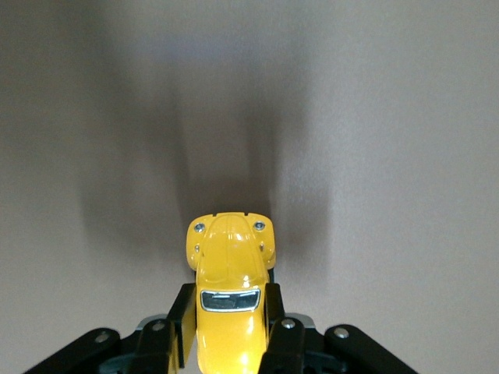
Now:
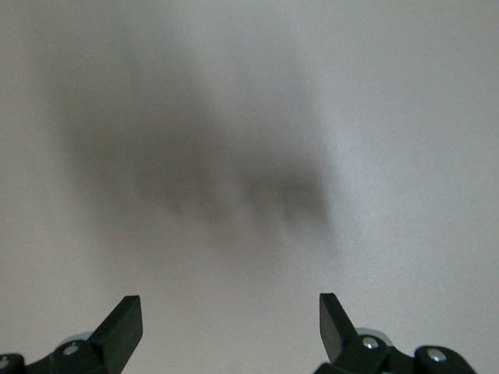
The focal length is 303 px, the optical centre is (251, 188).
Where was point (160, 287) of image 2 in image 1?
[118, 285]
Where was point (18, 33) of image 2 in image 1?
out of view
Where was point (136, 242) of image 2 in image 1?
[94, 208]
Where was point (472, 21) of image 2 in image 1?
out of view
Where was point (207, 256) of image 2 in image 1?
hidden
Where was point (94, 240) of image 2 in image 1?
[17, 185]
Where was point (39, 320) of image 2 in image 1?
out of view
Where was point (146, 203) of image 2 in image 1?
[126, 150]
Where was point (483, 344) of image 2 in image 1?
out of view
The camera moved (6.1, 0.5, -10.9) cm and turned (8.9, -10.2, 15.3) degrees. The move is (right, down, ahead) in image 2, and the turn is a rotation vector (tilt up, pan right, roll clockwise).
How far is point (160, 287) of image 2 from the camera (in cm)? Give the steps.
Same point in image 1: (118, 285)
Lens distortion: small
Without the rotation = (118, 285) rotated by (-8.9, 10.2, -15.3) degrees = (207, 359)
Disparity in y = 359 − 287 = 72 px
Pixels from centre = 359 − 188 = 171 px
Depth = (focal length × move down − pixels from centre × move ahead) ÷ disparity = (303 × 0.5 − 171 × (-10.9)) ÷ 72 = (151.5 − (-1863.9)) ÷ 72 = 2015.4 ÷ 72 = 28.0 cm
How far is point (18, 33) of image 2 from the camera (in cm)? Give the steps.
Same point in image 1: out of view, so can't triangulate
Depth ≈ 28.3 cm
